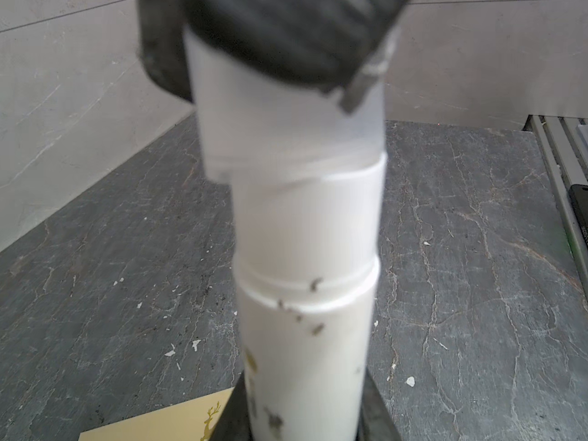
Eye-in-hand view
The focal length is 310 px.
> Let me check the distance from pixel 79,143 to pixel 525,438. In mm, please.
Around 694 millimetres.
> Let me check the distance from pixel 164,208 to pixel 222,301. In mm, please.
Around 202 millimetres.
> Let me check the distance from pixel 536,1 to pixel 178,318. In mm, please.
Around 659 millimetres.
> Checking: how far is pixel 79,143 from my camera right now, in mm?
Around 548 millimetres.
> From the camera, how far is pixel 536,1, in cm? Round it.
Around 45 centimetres.
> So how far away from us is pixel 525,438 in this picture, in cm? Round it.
Around 22 centimetres.
